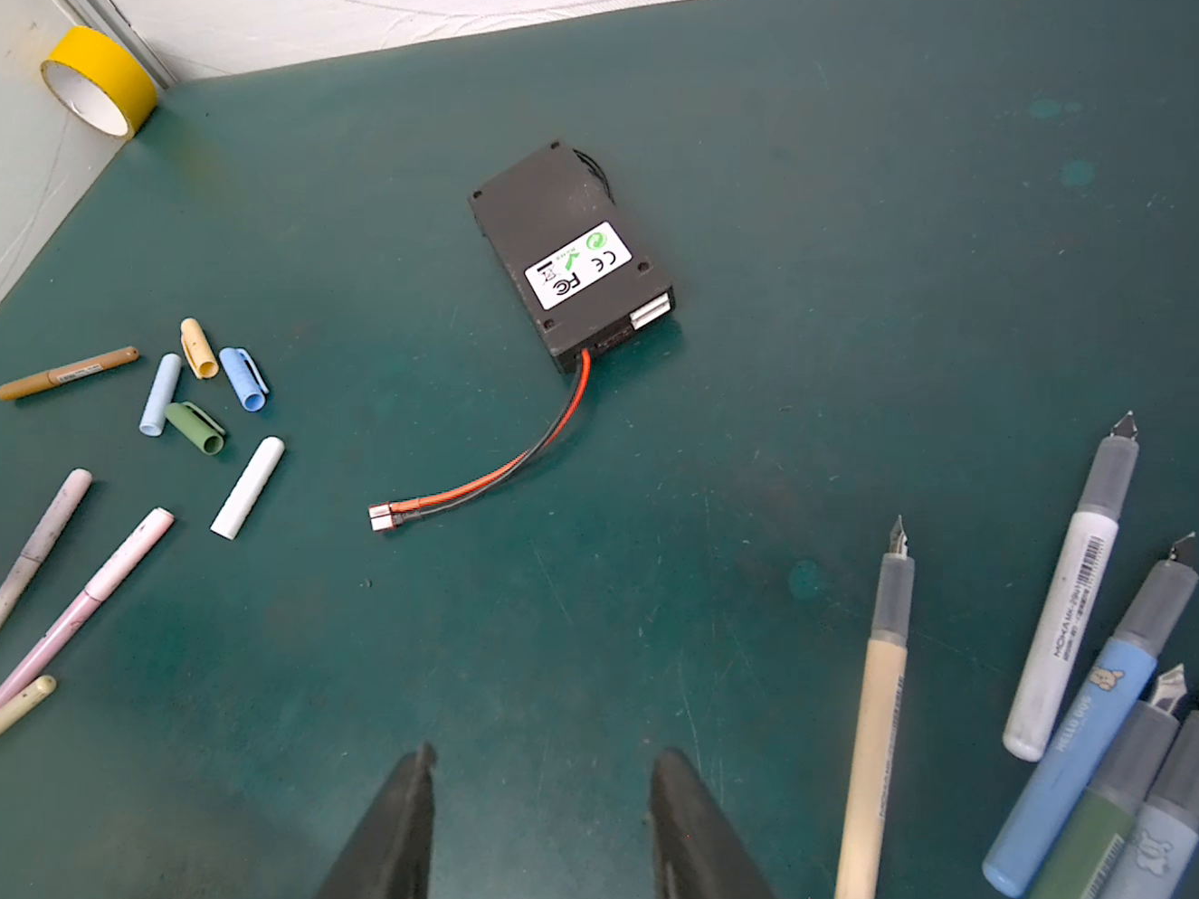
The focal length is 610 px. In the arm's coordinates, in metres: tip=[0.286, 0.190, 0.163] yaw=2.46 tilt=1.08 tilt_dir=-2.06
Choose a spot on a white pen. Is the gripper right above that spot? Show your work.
White pen: pixel (1090, 534)
Spot straight below the gripper: (678, 826)
Offset right in the image ~ 0.148 m
Offset up in the image ~ 0.073 m
Image right, in the arm's axes = (cos(yaw), sin(yaw)) = (cos(2.46), sin(2.46)) = (-0.777, 0.630)
Image up, in the arm's axes = (-sin(yaw), cos(yaw)) = (-0.630, -0.777)
Move = offset right * image right + offset up * image up = 0.148 * (-0.777, 0.630) + 0.073 * (-0.630, -0.777) = (-0.161, 0.037) m
New position = tip + move = (0.286, 0.190) + (-0.161, 0.037) = (0.125, 0.227) m
Distance to move = sqrt((-0.161)**2 + 0.037**2) = 0.165 m
Lined up (within 0.02 m)? 0.165 >= 0.02, so no
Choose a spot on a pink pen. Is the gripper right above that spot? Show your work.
Pink pen: pixel (149, 530)
Spot straight below the gripper: (678, 826)
Offset right in the image ~ -0.287 m
Offset up in the image ~ 0.144 m
Image right, in the arm's axes = (cos(yaw), sin(yaw)) = (cos(2.46), sin(2.46)) = (-0.777, 0.630)
Image up, in the arm's axes = (-sin(yaw), cos(yaw)) = (-0.630, -0.777)
Move = offset right * image right + offset up * image up = -0.287 * (-0.777, 0.630) + 0.144 * (-0.630, -0.777) = (0.132, -0.293) m
New position = tip + move = (0.286, 0.190) + (0.132, -0.293) = (0.418, -0.103) m
Distance to move = sqrt(0.132**2 + (-0.293)**2) = 0.321 m
Lined up (within 0.02 m)? 0.321 >= 0.02, so no
